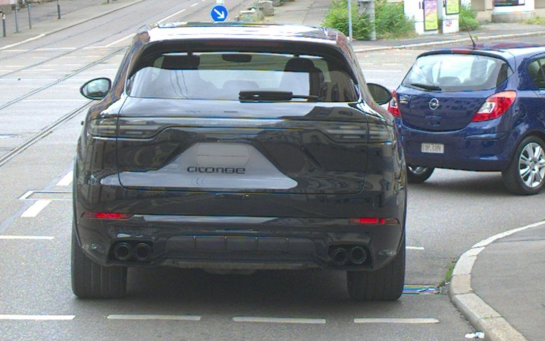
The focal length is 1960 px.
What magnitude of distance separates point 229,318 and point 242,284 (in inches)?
8.1

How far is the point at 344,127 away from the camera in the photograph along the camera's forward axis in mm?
10609

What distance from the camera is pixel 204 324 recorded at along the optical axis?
10.9 metres

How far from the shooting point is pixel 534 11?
63.6m

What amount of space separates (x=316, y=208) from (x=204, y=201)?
2.01 feet

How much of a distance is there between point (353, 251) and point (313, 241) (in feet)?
0.76

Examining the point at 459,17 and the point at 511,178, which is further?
the point at 459,17

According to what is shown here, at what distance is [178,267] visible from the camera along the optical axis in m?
10.8

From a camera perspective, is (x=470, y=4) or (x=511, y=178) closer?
(x=511, y=178)

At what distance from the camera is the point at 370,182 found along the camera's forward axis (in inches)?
417

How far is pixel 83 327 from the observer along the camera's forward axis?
10698 mm

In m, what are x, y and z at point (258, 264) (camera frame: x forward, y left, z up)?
(10.68, 0.08, -0.51)

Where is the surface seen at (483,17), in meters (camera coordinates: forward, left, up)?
(58.59, -6.33, 4.55)

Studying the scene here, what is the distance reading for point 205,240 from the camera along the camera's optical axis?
34.8 feet

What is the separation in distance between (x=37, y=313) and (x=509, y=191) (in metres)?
9.20

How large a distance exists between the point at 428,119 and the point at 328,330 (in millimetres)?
8653

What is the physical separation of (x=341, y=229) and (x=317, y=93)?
0.75 metres

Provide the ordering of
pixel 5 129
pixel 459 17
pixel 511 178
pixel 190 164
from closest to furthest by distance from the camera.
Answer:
pixel 190 164, pixel 511 178, pixel 5 129, pixel 459 17

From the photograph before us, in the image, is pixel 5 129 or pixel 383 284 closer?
pixel 383 284

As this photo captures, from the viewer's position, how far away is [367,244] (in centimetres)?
1057

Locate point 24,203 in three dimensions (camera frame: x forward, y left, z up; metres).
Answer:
(17.65, 2.23, -0.30)

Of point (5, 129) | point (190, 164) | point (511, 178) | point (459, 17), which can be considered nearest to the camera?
point (190, 164)

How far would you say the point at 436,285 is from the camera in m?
12.9
